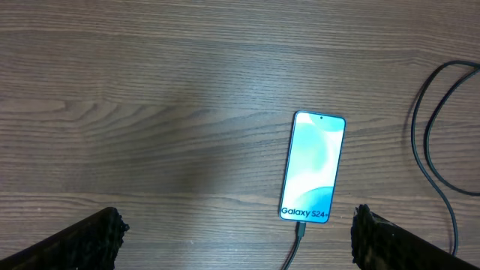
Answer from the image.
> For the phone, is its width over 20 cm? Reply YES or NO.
NO
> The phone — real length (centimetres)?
15.7
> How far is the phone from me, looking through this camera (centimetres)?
34.3
